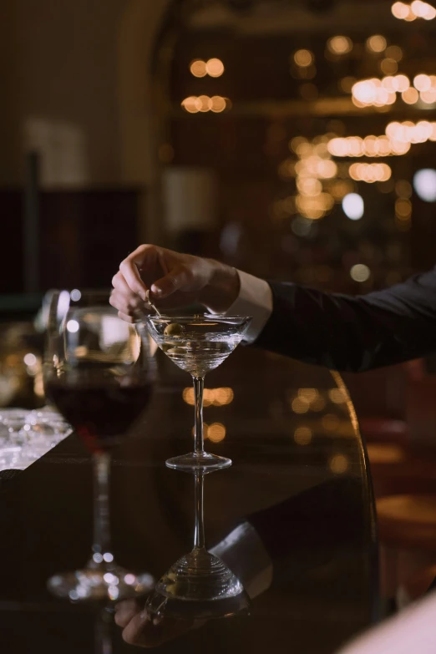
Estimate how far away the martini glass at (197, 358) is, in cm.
138.7
